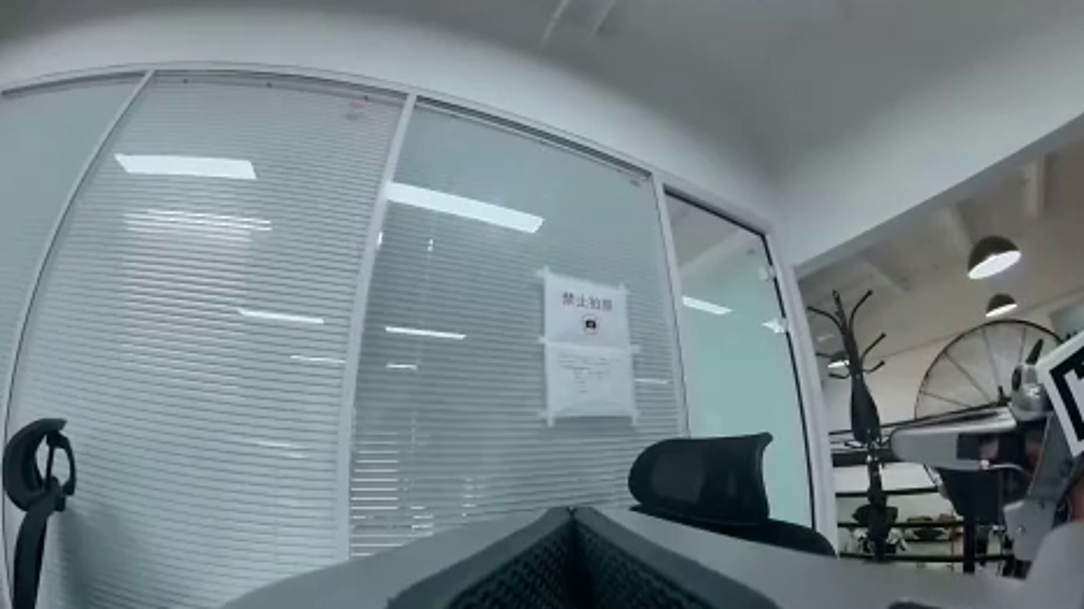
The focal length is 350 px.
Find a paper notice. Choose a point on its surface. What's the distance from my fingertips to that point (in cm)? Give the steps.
Where the fingertips would meet: at (592, 494), depth: about 11.0 cm
Paper notice: at (587, 352), depth: about 109.2 cm
Forward = object depth - fingertip depth = 109.2 - 11.0 = 98.2 cm
Right of the fingertips: about 5.1 cm
Down from the fingertips: about 0.7 cm
Straight-line distance = sqrt(forward^2 + right^2 + down^2) = sqrt(98.2^2 + 5.1^2 + 0.7^2) = 98.3 cm
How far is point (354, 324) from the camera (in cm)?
80.9
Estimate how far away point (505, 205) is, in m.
1.127
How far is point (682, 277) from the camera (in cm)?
145.9
